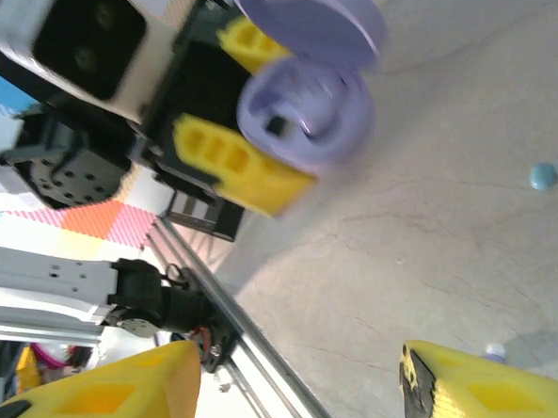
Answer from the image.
Compared with panning right, does panning the camera left carry less or more chance of the teal earbud at (542, 176) blocking the middle of the view?
less
If you read the image row by row starting at the bottom edge, which of the loose lavender earbud at (495, 351) or the teal earbud at (542, 176) comes up first?
the loose lavender earbud
When a scanner sweeps this picture from top to bottom, does it reach the loose lavender earbud at (495, 351) later than the teal earbud at (542, 176)?
yes
If the gripper and the teal earbud at (542, 176) were listed in the camera's left-to-right order, would the teal earbud at (542, 176) come first?
no
